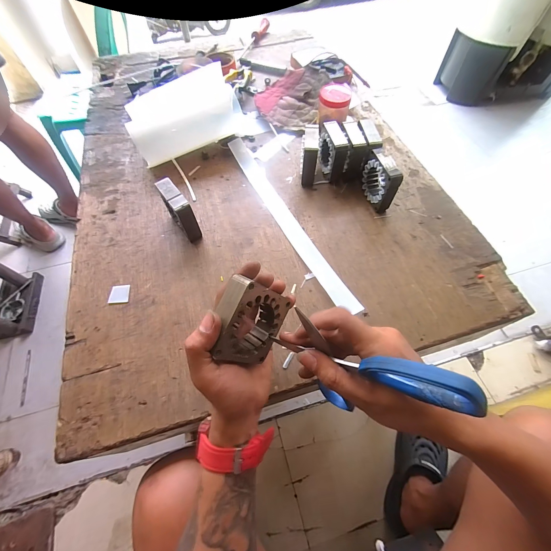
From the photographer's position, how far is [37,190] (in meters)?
1.41

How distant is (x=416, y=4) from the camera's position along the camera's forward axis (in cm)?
176.6

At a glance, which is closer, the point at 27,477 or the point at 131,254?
the point at 131,254

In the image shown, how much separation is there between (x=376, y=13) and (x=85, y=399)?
9.077ft

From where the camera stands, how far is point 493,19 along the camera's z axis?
1.48 meters

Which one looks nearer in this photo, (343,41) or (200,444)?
(200,444)

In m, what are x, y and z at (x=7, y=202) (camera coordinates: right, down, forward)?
(-1.042, -0.283, 1.034)

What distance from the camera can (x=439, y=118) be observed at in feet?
5.76

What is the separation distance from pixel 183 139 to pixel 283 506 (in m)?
0.86

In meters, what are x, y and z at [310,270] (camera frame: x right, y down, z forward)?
(0.053, -0.007, 0.404)

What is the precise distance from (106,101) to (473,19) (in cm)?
212.8

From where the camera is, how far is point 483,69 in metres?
1.62

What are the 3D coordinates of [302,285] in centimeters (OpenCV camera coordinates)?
(4.0, 1.5, 39.4)

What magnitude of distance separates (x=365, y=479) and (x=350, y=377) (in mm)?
657

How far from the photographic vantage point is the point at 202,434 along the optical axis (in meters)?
0.27

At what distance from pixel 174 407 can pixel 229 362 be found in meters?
0.13

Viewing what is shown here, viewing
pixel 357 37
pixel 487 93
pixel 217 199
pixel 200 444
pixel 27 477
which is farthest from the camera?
pixel 357 37

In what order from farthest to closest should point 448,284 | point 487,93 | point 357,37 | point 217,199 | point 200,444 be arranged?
point 357,37 > point 487,93 > point 217,199 > point 448,284 > point 200,444

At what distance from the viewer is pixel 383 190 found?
0.42 m

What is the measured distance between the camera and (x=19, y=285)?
1084 millimetres

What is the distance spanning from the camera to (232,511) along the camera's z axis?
244mm

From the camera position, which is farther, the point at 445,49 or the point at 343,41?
the point at 343,41

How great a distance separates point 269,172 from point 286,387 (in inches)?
15.19
